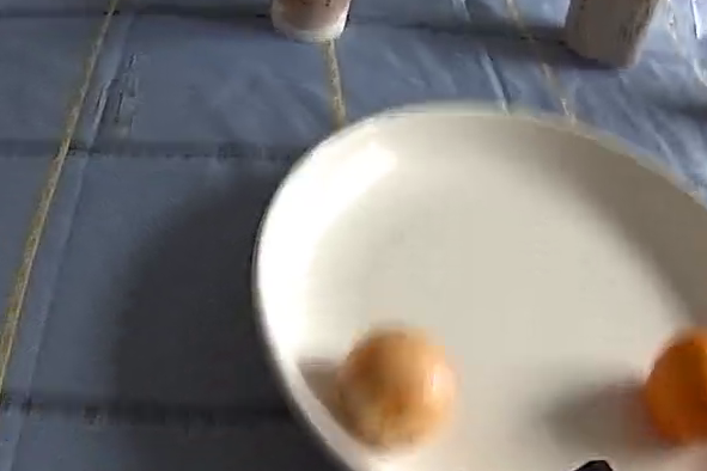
For a two-finger grasp, how wide is the tan round fruit?
4.5 centimetres
Along the viewing direction, how far away is the tan round fruit?
25.5 centimetres
